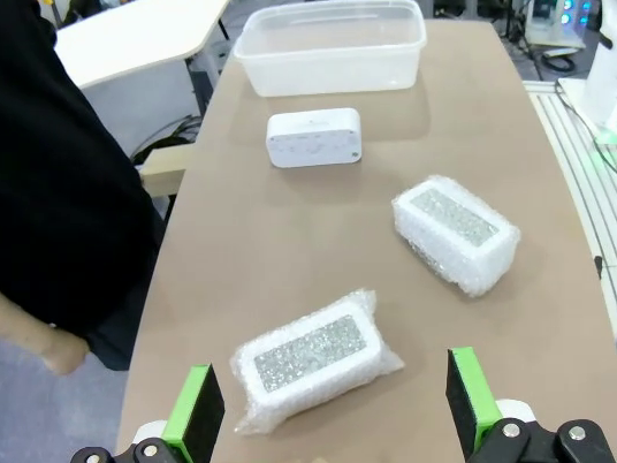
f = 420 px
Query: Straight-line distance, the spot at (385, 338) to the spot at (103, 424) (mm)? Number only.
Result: 1410
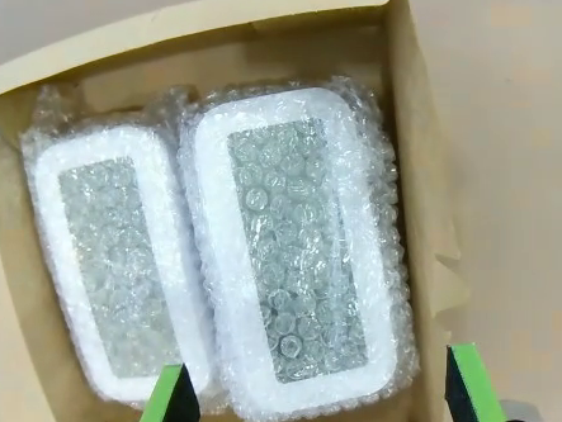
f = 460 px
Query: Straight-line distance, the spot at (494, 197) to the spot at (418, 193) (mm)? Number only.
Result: 83
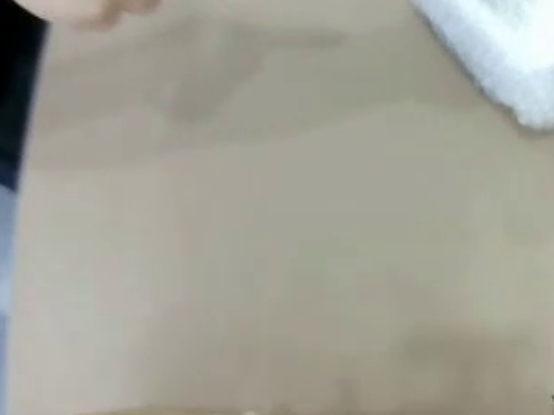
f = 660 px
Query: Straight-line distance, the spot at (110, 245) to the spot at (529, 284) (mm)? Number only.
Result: 309
